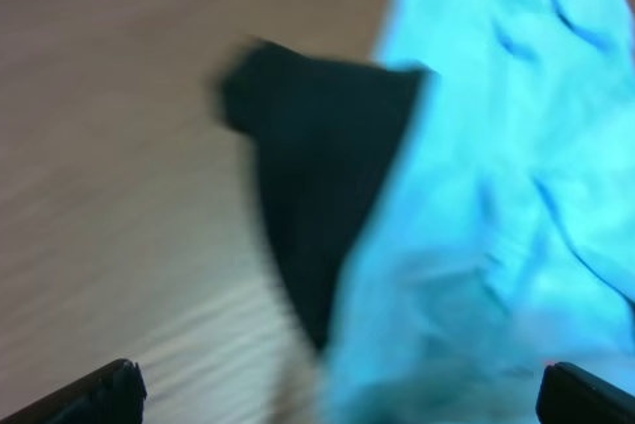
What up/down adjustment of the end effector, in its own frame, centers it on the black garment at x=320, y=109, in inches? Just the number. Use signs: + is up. 1.1
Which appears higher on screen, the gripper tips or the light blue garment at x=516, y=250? the light blue garment at x=516, y=250
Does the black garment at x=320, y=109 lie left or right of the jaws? left
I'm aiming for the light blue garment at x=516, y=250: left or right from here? right
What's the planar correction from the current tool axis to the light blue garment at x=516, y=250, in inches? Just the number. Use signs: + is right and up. [3.9, -1.7]
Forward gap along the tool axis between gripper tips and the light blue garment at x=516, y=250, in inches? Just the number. 5.7
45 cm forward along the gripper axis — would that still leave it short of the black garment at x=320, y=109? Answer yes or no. no
